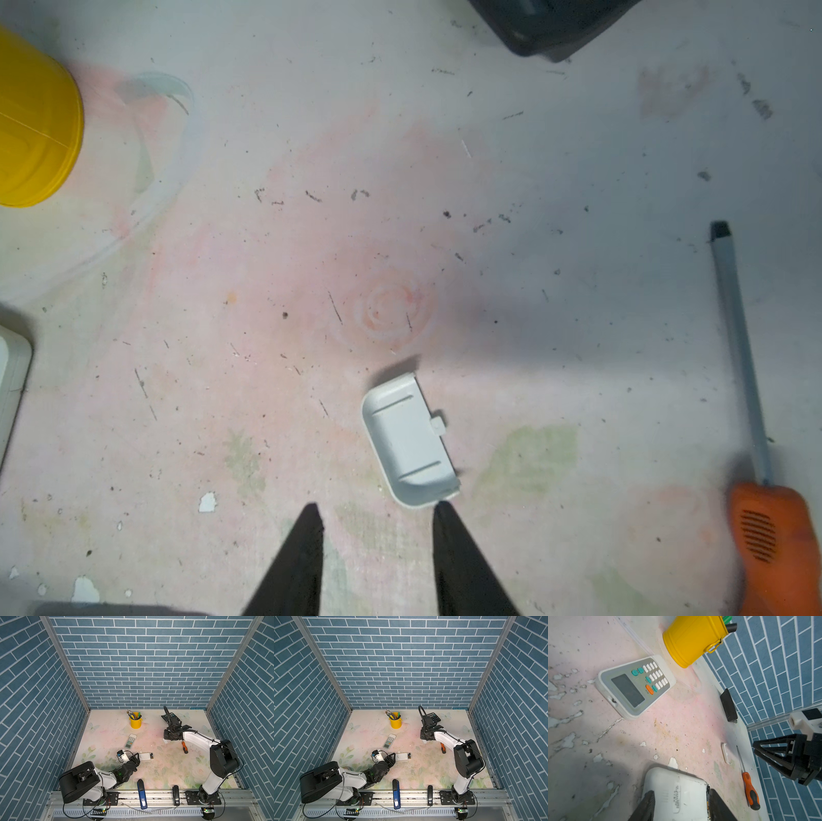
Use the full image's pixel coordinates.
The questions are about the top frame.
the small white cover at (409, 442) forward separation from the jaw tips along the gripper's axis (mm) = 65
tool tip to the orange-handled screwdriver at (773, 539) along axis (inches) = 0.7
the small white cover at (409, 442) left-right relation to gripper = right
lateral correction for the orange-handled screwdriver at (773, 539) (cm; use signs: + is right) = +14.8
